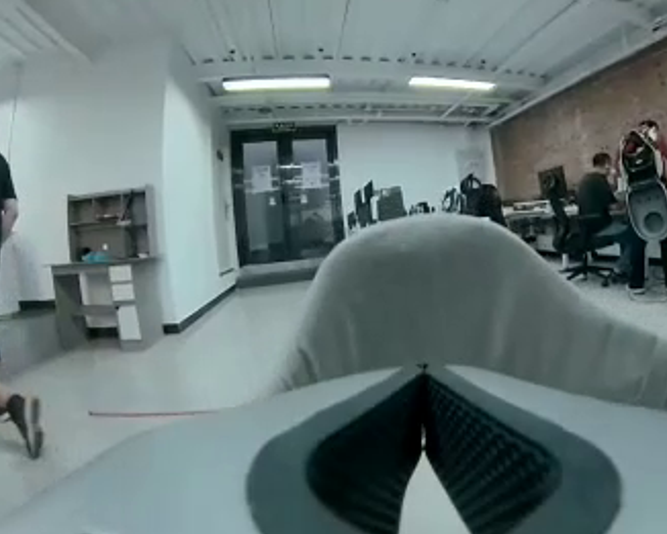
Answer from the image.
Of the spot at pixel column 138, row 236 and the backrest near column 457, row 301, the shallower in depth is the backrest near column 457, row 301.
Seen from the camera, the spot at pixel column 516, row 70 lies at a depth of 3.3 m.
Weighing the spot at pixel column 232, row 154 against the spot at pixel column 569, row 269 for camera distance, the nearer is the spot at pixel column 569, row 269.
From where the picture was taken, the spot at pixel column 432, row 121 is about 4.4 m away.
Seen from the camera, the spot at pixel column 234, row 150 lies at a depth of 4.6 m.
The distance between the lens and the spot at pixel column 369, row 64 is 3.3 m.
